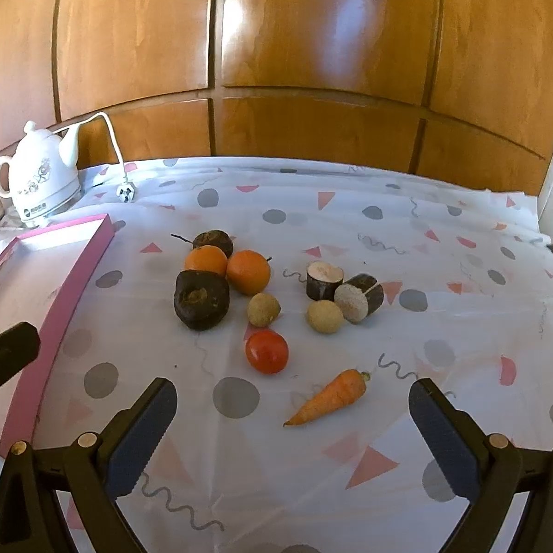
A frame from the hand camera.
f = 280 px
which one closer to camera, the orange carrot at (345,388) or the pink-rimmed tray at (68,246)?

The orange carrot

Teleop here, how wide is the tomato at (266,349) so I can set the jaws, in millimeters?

31 mm

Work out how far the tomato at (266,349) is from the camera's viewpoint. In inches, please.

7 in

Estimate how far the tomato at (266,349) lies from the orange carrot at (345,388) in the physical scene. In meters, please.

0.06 m

